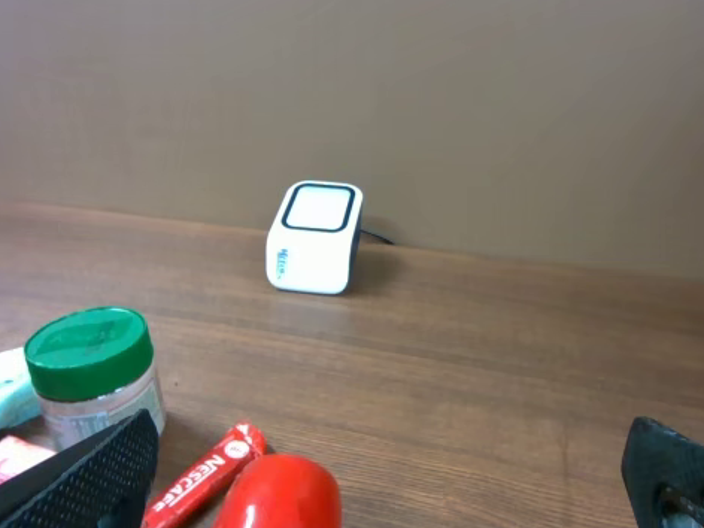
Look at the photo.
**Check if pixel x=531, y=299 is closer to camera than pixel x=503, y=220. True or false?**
True.

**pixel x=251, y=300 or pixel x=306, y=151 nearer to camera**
Pixel x=251, y=300.

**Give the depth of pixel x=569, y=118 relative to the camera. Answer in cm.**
53 cm.

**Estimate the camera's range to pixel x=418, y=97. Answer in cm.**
56 cm.

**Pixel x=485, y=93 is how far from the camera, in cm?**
54 cm.

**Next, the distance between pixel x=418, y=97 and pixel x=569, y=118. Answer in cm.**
17 cm.

